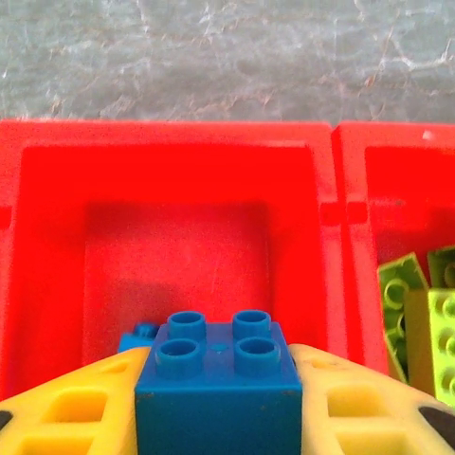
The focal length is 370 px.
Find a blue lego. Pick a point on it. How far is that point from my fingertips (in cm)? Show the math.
Where the fingertips would meet: pixel (225, 366), depth ≈ 9.4 cm
Blue lego: pixel (218, 389), depth ≈ 6.7 cm
Forward = object depth - fingertip depth = 6.7 - 9.4 = -2.7 cm
Right of the fingertips ≈ -0.2 cm
Down from the fingertips ≈ -0.6 cm
Total distance = √(forward² + right² + down²) = √((-2.7)² + (-0.2)² + (-0.6)²) = 2.8 cm
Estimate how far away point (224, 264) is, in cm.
20.0
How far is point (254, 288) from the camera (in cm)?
19.9
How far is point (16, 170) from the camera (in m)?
0.125
